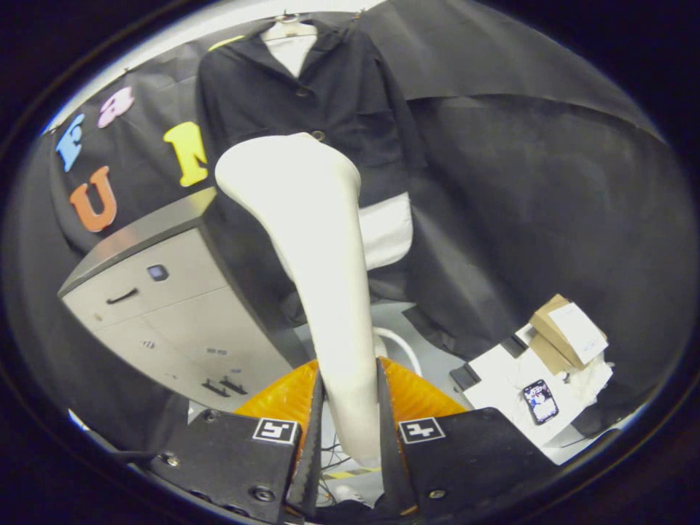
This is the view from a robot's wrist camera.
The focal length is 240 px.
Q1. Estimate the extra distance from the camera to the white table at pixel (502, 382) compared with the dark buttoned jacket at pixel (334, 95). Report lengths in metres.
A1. 0.078 m

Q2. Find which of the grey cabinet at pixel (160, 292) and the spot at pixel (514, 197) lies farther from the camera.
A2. The spot at pixel (514, 197)

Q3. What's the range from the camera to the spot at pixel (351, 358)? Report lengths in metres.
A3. 0.113 m

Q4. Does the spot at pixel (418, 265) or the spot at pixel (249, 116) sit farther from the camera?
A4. The spot at pixel (418, 265)

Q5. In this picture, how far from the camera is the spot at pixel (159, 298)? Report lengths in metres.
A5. 0.352 m

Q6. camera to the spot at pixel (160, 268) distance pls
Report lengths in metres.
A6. 0.321 m

